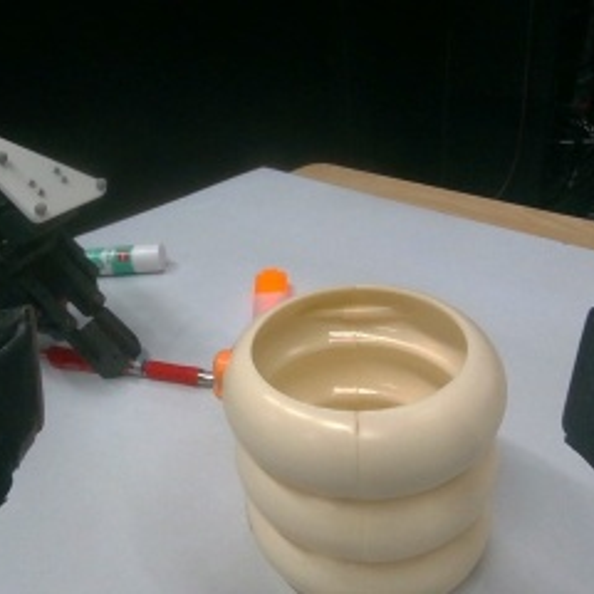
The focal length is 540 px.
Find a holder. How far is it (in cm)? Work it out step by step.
Position in the image: (367, 419)
Opposite edges: (236, 439), (496, 439)
Apparent size = 496 - 236 = 260 px
Real size ~ 8.5 cm
Distance from the camera = focal length * real size / apparent size = 540 * 8.5 / 260 = 17.7 cm
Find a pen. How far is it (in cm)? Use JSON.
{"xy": [164, 370], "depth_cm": 34.8}
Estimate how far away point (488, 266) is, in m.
0.423
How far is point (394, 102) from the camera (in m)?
1.581
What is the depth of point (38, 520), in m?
0.270
